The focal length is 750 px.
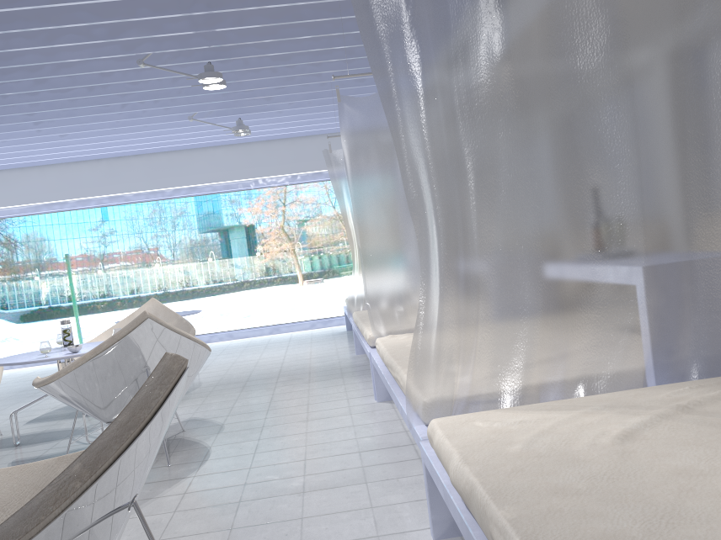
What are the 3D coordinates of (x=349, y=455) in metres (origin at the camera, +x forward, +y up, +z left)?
(3.38, -0.84, 0.05)

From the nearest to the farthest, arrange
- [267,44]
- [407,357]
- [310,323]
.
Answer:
[407,357] → [267,44] → [310,323]

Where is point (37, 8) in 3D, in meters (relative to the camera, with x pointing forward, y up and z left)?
(4.47, 1.54, 1.90)

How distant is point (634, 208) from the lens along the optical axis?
2319 mm

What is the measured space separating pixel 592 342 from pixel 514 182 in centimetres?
58

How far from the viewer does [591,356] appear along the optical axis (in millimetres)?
2385

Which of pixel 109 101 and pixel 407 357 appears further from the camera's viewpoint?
pixel 109 101

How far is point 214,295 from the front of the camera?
1121 cm

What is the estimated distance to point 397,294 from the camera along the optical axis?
4547mm

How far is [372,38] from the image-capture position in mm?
2334

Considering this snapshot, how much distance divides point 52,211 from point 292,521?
790cm

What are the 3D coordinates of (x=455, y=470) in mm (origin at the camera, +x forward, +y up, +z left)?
(1702, -461, -218)

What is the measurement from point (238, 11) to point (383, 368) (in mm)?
2586

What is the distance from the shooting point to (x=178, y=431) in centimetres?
440

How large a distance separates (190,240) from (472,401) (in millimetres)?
9300

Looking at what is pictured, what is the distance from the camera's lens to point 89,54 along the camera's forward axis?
204 inches

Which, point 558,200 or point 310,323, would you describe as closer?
point 558,200

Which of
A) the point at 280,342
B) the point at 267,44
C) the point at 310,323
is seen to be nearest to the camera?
the point at 267,44

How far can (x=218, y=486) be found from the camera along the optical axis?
3.16 meters

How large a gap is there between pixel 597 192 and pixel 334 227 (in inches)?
355

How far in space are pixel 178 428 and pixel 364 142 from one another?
2040 millimetres

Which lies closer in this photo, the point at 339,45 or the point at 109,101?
the point at 339,45

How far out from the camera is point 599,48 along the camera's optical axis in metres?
2.32
